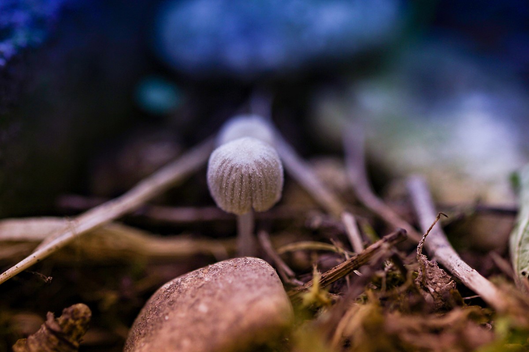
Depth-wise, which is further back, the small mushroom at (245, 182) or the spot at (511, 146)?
The spot at (511, 146)
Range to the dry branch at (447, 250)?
58 mm
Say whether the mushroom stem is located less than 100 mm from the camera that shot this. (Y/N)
Y
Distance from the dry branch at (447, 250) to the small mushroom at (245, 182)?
27 mm
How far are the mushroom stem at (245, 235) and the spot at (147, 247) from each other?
18 mm
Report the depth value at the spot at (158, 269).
74 mm
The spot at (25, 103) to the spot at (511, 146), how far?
89 mm
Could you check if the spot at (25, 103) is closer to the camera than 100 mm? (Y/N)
Y
